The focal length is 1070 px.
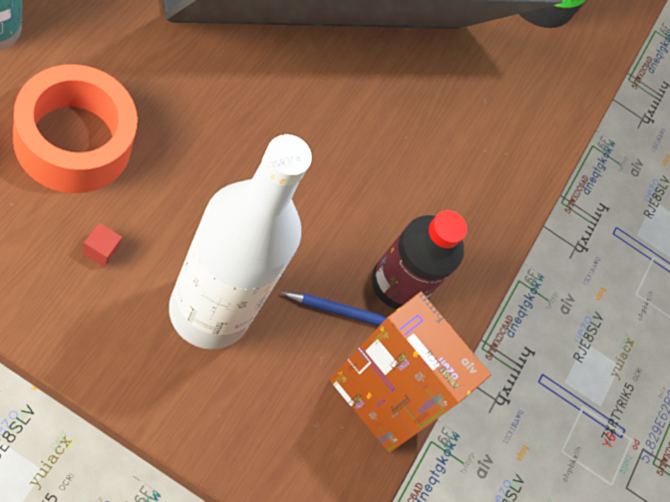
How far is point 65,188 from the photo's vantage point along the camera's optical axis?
98.1 centimetres

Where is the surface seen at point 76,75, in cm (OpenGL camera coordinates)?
(-23.9, 16.3, -98.6)

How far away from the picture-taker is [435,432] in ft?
5.517

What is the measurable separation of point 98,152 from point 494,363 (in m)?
0.968

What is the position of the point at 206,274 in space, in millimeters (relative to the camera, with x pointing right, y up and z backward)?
(-100, -18, -839)

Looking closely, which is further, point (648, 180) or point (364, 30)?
point (648, 180)

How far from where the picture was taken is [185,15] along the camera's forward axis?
105.0 cm

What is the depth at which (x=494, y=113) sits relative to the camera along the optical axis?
3.823 feet

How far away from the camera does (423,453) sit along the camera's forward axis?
1.662 metres

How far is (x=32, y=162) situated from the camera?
3.152 feet

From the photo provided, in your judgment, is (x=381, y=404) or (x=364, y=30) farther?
(x=364, y=30)

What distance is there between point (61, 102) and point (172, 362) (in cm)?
27.3

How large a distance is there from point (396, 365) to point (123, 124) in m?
0.339

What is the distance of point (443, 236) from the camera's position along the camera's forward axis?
92.8 cm

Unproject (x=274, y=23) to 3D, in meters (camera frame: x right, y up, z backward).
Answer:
(-0.063, 0.239, -1.126)

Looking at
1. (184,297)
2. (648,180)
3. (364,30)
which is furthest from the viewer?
(648,180)

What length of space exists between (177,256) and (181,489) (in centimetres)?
64.2

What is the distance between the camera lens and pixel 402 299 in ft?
3.326

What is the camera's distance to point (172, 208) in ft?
3.322

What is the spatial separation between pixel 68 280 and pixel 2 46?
0.247 m

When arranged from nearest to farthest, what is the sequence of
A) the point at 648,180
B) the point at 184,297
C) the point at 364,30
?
1. the point at 184,297
2. the point at 364,30
3. the point at 648,180

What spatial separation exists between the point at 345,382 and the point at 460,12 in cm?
38.4
